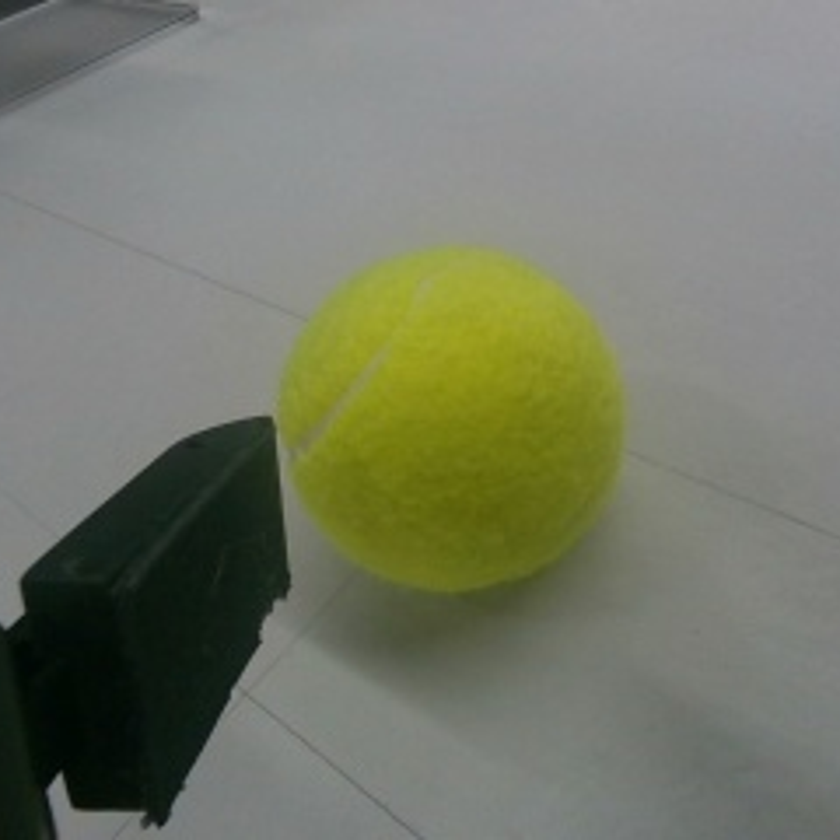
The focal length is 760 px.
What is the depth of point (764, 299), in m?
0.22
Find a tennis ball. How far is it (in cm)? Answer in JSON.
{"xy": [449, 404], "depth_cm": 12.4}
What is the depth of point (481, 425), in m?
0.12
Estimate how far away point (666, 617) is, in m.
0.15
